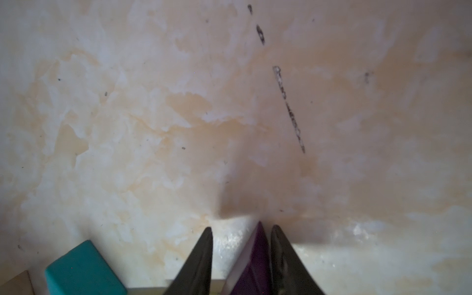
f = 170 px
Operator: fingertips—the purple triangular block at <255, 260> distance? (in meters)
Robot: 0.018 meters.
